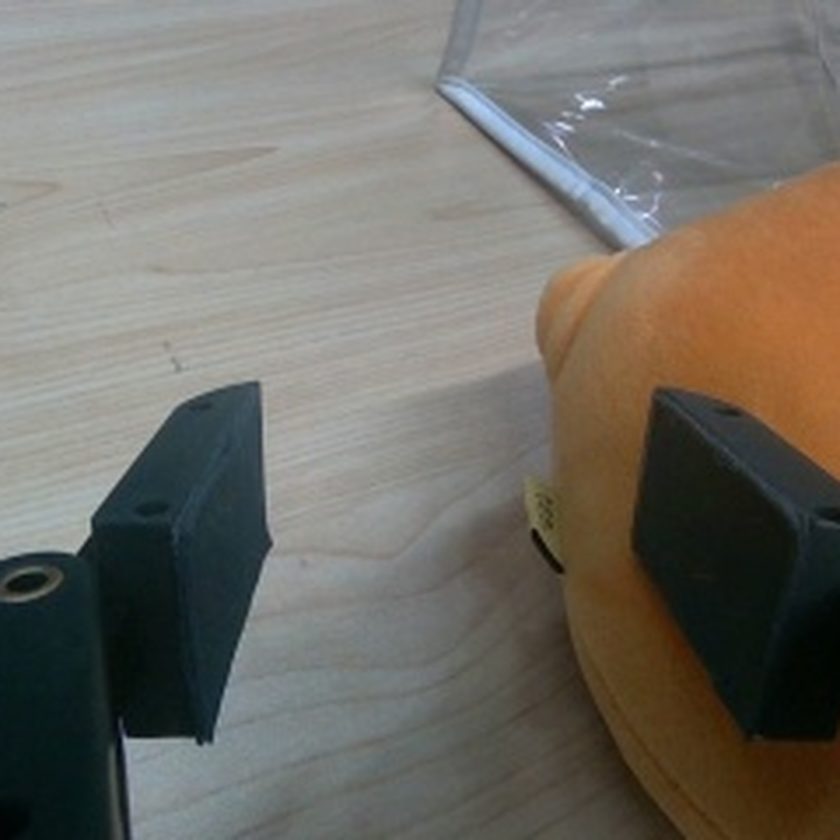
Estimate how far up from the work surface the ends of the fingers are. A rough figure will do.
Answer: I'd estimate 2 inches.
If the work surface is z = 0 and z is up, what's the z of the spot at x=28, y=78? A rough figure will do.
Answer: Its height is 0 inches.
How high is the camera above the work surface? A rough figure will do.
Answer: It's 6 inches up.
